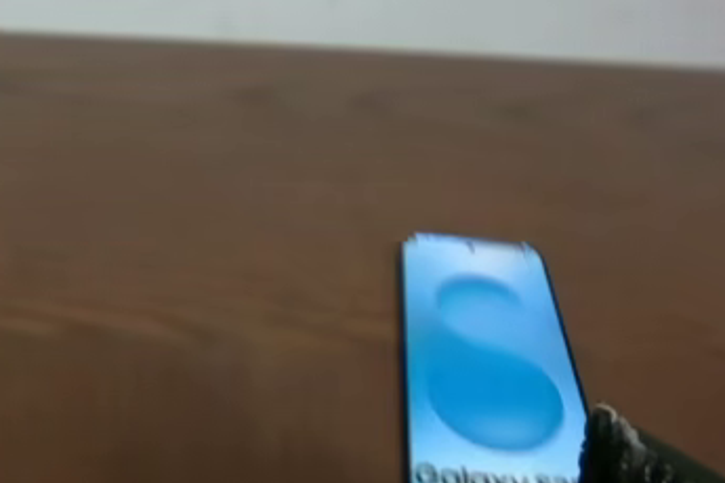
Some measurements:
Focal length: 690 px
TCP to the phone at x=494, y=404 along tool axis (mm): 144
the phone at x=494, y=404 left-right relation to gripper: right
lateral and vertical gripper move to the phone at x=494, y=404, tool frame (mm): 88 right, 118 down
